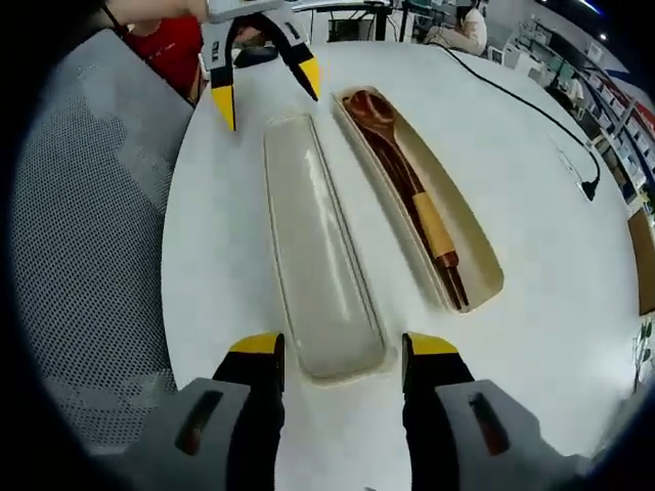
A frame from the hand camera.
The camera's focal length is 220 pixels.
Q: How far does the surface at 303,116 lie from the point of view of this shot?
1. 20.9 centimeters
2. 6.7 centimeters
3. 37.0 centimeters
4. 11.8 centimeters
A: 1
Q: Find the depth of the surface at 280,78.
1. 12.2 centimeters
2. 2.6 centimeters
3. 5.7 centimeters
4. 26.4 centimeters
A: 4
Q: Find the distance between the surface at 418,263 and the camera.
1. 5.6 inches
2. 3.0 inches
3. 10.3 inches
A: 1
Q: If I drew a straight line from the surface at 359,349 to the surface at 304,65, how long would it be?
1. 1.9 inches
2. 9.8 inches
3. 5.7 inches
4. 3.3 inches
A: 2
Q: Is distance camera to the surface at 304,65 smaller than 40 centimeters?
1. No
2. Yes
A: 2
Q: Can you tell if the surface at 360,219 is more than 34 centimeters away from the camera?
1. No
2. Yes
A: 1
